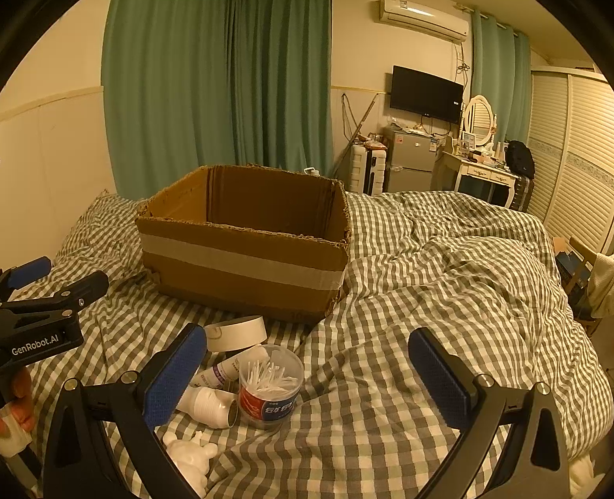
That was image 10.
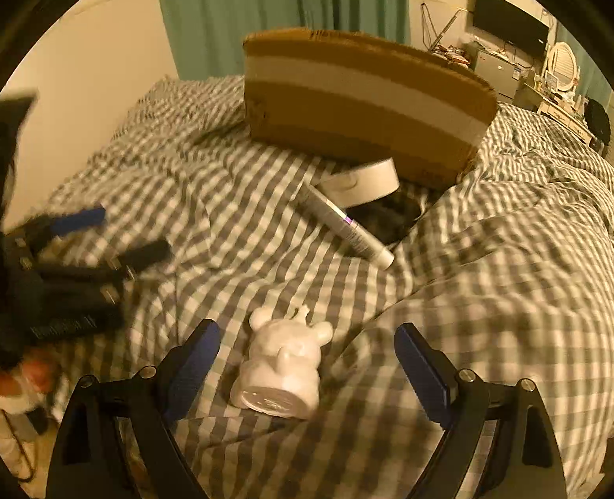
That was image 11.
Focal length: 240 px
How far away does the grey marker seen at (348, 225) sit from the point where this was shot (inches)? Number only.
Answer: 8.9
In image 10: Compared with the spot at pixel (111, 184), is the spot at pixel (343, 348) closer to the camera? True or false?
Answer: True
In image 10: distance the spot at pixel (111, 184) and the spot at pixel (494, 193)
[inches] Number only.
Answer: 124.9
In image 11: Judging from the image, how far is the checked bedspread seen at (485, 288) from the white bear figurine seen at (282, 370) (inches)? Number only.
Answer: 5.5
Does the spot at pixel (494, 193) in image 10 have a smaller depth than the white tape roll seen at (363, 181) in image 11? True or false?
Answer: False
